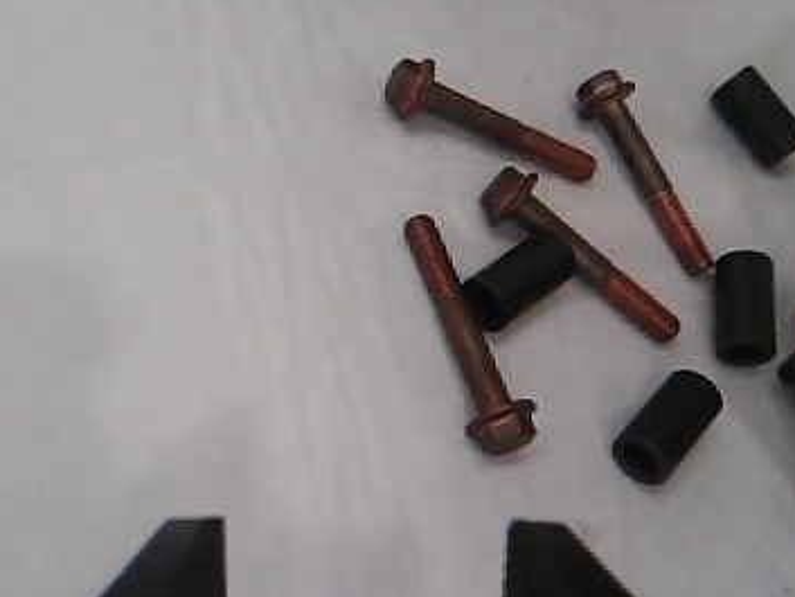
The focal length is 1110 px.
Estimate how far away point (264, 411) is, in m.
0.301
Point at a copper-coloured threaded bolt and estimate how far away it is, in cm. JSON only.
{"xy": [507, 197], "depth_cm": 34.6}
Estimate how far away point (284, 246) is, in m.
0.330
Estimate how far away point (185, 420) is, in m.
0.292
